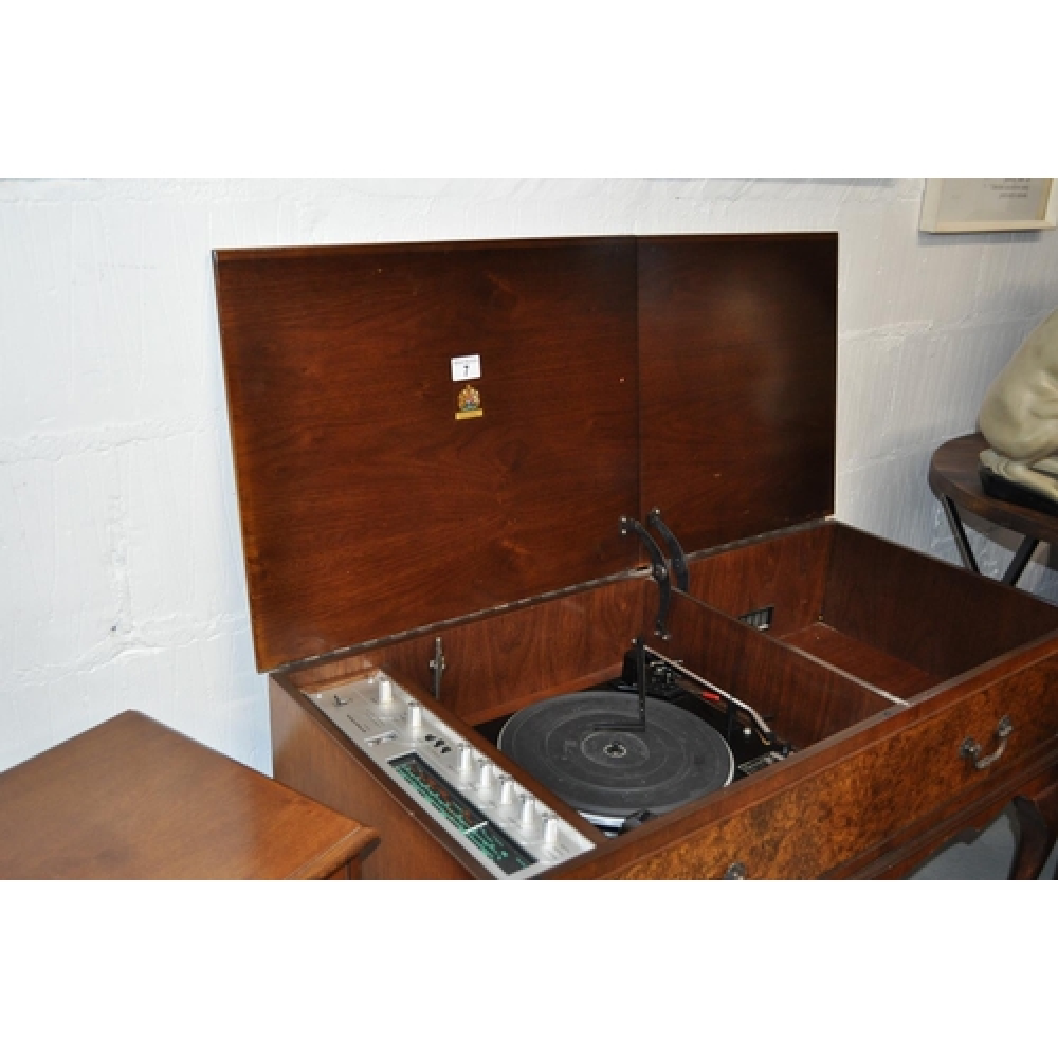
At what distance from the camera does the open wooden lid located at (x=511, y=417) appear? approximately 2.29 m
